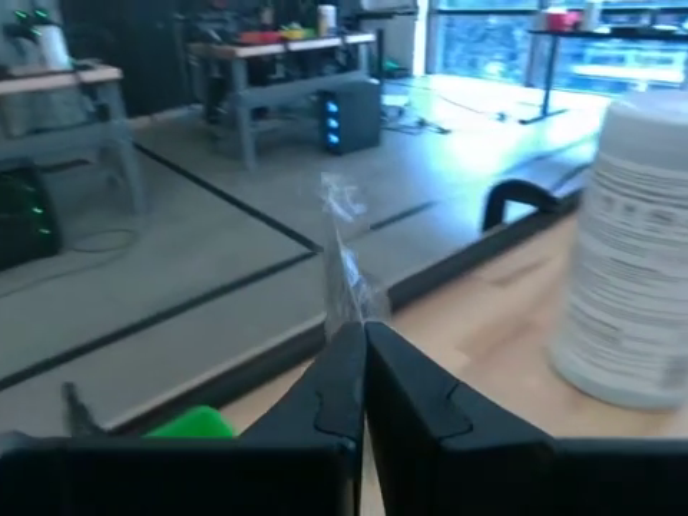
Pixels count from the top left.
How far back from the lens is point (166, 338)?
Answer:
Point (166, 338) sits about 182.4 centimetres away.
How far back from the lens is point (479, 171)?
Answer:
Point (479, 171) sits about 341.9 centimetres away.
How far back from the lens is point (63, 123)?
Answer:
Point (63, 123) sits about 283.5 centimetres away.
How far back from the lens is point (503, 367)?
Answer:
Point (503, 367) sits about 39.8 centimetres away.
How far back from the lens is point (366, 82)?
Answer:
Point (366, 82) sits about 372.3 centimetres away.
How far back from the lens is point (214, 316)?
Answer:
Point (214, 316) sits about 195.6 centimetres away.
